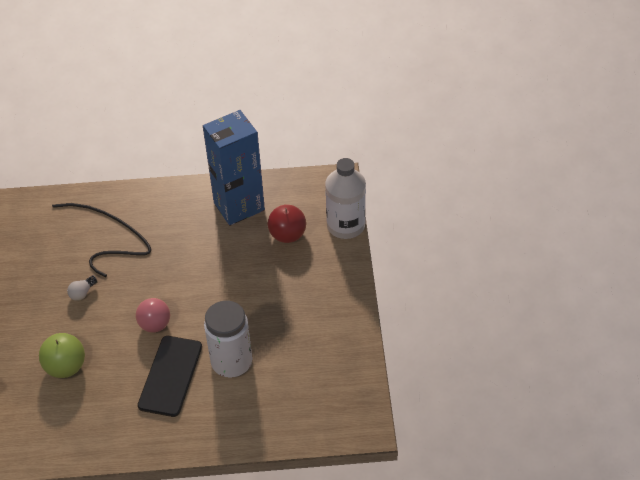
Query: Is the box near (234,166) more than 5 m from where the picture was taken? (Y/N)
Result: N
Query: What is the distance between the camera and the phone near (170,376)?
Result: About 1.80 m.
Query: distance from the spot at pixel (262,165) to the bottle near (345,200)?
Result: ~1.14 m
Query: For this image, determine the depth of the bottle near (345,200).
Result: 1.90 m, roughly.
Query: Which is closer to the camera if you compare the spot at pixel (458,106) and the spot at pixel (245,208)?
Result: Closer: the spot at pixel (245,208)
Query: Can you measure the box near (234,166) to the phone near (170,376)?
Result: About 0.37 m, straight-line.
